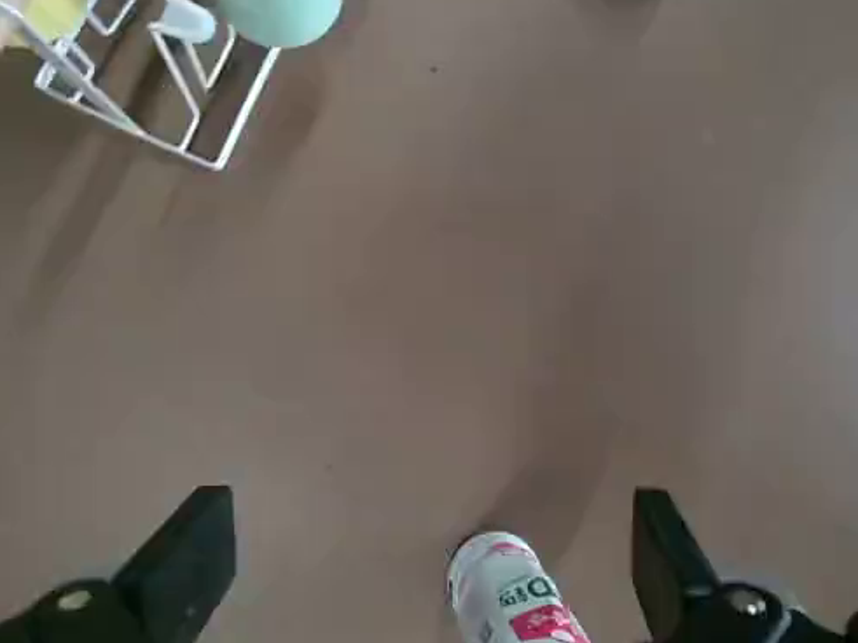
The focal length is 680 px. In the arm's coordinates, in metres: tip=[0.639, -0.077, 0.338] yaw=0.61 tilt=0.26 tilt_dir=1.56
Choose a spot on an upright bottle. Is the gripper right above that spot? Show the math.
Upright bottle: pixel (514, 617)
Going straight down, the gripper lands at: (398, 389)
Offset right in the picture ~ 0.059 m
Offset up in the picture ~ -0.114 m
Picture right, in the arm's axes = (cos(yaw), sin(yaw)) = (cos(0.61), sin(0.61)) = (0.820, 0.573)
Picture up, in the arm's axes = (-sin(yaw), cos(yaw)) = (-0.573, 0.820)
Move = offset right * picture right + offset up * picture up = 0.059 * (0.820, 0.573) + (-0.114) * (-0.573, 0.820) = (0.114, -0.060) m
Goal = tip + move = (0.639, -0.077) + (0.114, -0.060) = (0.753, -0.137) m
Length of the move = sqrt(0.114**2 + (-0.060)**2) = 0.129 m
Lined up (within 0.02 m)? 0.129 >= 0.02, so no
